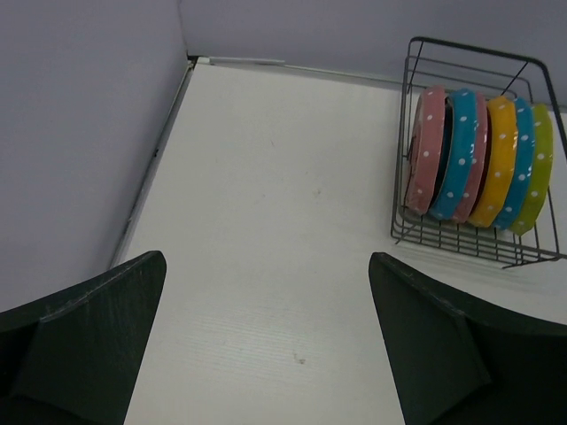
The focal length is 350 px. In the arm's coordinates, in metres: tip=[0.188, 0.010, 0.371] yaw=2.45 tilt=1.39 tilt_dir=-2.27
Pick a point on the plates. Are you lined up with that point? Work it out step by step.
Plates: pixel (478, 155)
Going straight down, the gripper lands at: (264, 361)
Error right in the picture: about 0.263 m
Error up in the picture: about 0.222 m
Picture right, in the arm's axes = (cos(yaw), sin(yaw)) = (cos(2.45), sin(2.45)) = (-0.770, 0.638)
Picture up, in the arm's axes = (-sin(yaw), cos(yaw)) = (-0.638, -0.770)
Move = error right * picture right + error up * picture up = 0.263 * (-0.770, 0.638) + 0.222 * (-0.638, -0.770) = (-0.344, -0.003) m
Goal = tip + move = (0.188, 0.010) + (-0.344, -0.003) = (-0.156, 0.007) m
Distance to move = sqrt((-0.344)^2 + (-0.003)^2) = 0.344 m
Lined up (within 0.02 m)? 0.344 >= 0.02, so no
